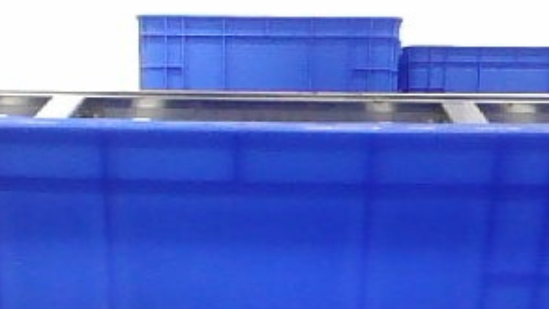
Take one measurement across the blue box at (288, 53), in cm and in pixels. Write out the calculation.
Physical size ~ 42.2 cm
Edge pixels: (141, 52), (397, 55)
Size in pixels = sqrt((397 - 141)**2 + (55 - 52)**2) = 256 px
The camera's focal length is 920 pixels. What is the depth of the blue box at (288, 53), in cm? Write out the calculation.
Depth = focal length * physical size / size in pixels = 920 * 42.2 / 256 = 151.7 cm
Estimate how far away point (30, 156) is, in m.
0.483
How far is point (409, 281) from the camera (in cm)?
50.2
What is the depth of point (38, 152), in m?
0.483
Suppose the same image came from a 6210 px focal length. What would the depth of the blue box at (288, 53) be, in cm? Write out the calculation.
Depth = focal length * physical size / size in pixels = 6210 * 42.2 / 256 = 1023.7 cm
